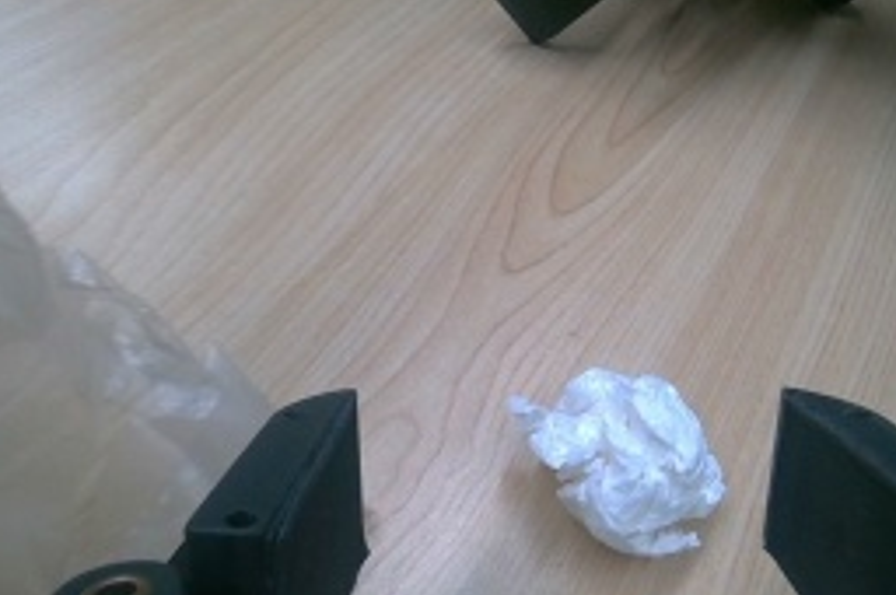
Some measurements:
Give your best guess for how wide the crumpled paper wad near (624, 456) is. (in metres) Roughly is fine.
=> 0.03
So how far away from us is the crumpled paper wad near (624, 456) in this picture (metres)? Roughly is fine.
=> 0.14
